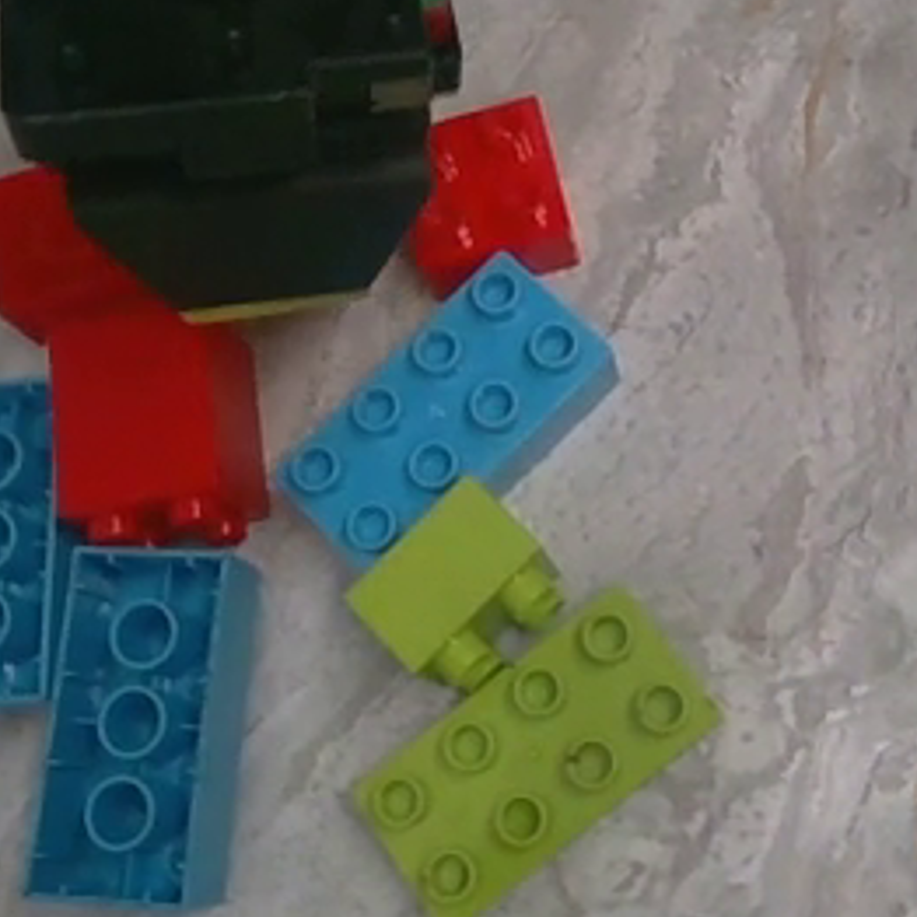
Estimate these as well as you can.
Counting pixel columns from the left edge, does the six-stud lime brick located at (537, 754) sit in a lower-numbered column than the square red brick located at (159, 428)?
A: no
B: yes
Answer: A
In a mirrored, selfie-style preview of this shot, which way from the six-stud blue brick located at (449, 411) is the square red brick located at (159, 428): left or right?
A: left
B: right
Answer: B
